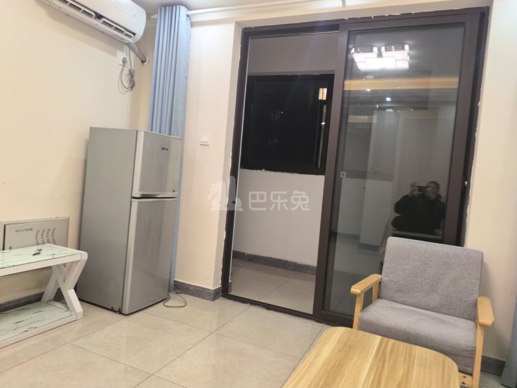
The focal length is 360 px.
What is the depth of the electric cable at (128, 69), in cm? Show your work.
Edge pixels: (124, 45), (127, 92)
True size ≈ 41.0 cm
Apparent size = √((127 - 124)² + (92 - 45)²) = 47 px
Distance = focal length · true size / apparent size = 360 · 41.0 / 47 = 314.0 cm
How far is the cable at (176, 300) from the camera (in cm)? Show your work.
Edge pixels: (162, 302), (187, 302)
True size ≈ 19.9 cm
Apparent size = 187 - 162 = 25 px
Distance = focal length · true size / apparent size = 360 · 19.9 / 25 = 286.6 cm
